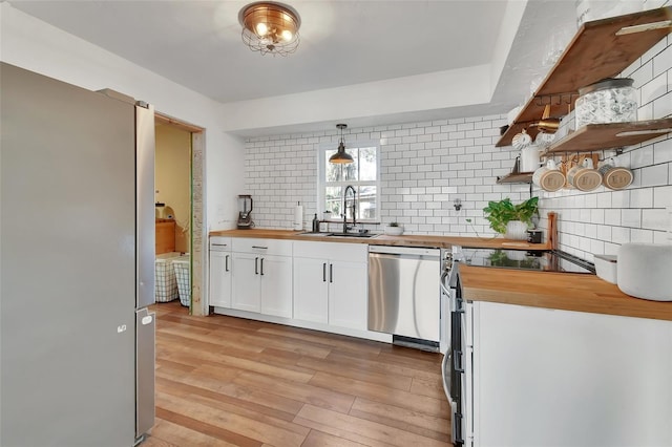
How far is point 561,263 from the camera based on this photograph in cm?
157

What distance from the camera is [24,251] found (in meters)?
1.08

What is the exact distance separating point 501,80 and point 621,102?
4.27 feet

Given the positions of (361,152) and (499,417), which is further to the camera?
(361,152)

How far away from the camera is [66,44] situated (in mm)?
2117

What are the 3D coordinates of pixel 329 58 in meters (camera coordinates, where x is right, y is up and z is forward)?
(-0.06, 1.34, 2.45)

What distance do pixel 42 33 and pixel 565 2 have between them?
3.04 m

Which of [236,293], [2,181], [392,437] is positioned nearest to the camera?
[2,181]

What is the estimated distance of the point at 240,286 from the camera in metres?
3.27

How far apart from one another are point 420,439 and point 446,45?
2574mm

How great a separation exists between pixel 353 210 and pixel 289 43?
1786 millimetres

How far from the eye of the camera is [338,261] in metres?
2.84

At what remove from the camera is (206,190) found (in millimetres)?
3369

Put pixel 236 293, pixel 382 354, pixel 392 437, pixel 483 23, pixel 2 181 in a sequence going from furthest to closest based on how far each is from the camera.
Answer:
1. pixel 236 293
2. pixel 382 354
3. pixel 483 23
4. pixel 392 437
5. pixel 2 181

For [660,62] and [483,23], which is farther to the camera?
[483,23]

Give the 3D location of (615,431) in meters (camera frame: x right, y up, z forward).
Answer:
(0.85, -0.63, 0.91)

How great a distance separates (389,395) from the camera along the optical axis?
1953 mm

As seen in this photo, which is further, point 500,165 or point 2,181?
point 500,165

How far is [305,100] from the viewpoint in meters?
3.18

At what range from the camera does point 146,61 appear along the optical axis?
99.9 inches

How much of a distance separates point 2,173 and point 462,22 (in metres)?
2.46

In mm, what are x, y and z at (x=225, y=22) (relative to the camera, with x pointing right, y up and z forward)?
(-733, 1331, 2000)

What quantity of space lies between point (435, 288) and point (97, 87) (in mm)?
3078
